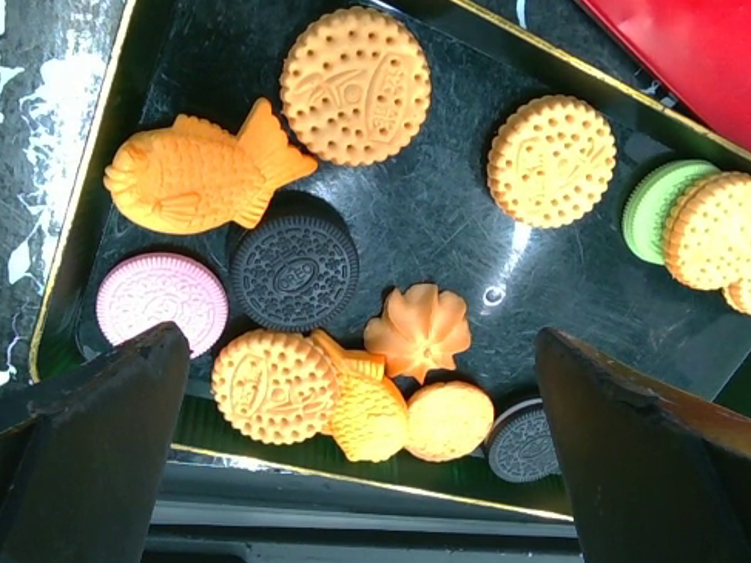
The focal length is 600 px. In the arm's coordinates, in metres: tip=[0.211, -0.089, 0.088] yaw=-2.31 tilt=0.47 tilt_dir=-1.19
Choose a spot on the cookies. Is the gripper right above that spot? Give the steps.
Cookies: pixel (355, 84)
Going straight down, the gripper lands at: (326, 236)
Offset right in the image ≈ 0.010 m
Offset up in the image ≈ 0.050 m
Image right, in the arm's axes = (cos(yaw), sin(yaw)) = (cos(-2.31), sin(-2.31)) = (-0.674, -0.739)
Image up, in the arm's axes = (-sin(yaw), cos(yaw)) = (0.739, -0.674)
Move = offset right × image right + offset up × image up = 0.010 × (-0.674, -0.739) + 0.050 × (0.739, -0.674) = (0.030, -0.041) m
Target = tip + move = (0.211, -0.089) + (0.030, -0.041) = (0.241, -0.130) m
Length of the move = √(0.030² + (-0.041)²) = 0.051 m
Lined up (within 0.02 m)? 0.051 ≥ 0.02, so no
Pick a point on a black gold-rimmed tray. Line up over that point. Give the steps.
Black gold-rimmed tray: pixel (108, 147)
Going straight down, the gripper lands at: (326, 236)
Offset right in the image ≈ -0.065 m
Offset up in the image ≈ 0.033 m
Image right, in the arm's axes = (cos(yaw), sin(yaw)) = (cos(-2.31), sin(-2.31)) = (-0.674, -0.739)
Image up, in the arm's axes = (-sin(yaw), cos(yaw)) = (0.739, -0.674)
Move = offset right × image right + offset up × image up = -0.065 × (-0.674, -0.739) + 0.033 × (0.739, -0.674) = (0.068, 0.026) m
Target = tip + move = (0.211, -0.089) + (0.068, 0.026) = (0.279, -0.063) m
Length of the move = √(0.068² + 0.026²) = 0.073 m
Lined up to begin with (within 0.02 m)? 0.073 ≥ 0.02, so no
